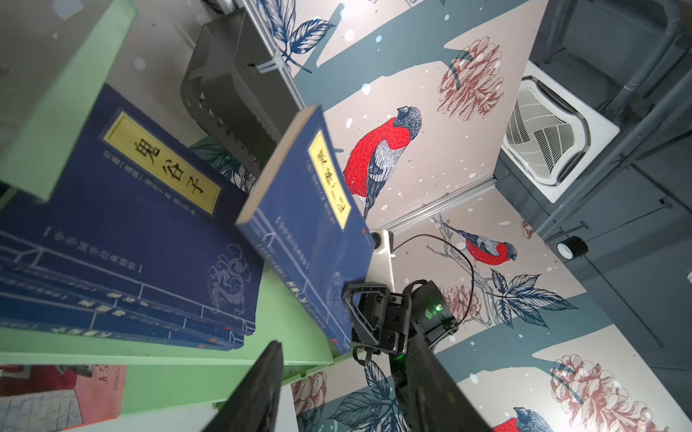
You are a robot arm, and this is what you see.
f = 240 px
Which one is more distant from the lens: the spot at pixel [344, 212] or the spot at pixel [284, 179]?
The spot at pixel [344, 212]

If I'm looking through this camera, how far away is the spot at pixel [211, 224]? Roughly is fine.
224 millimeters

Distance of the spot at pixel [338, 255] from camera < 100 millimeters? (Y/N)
N

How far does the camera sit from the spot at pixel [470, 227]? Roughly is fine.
887 millimeters

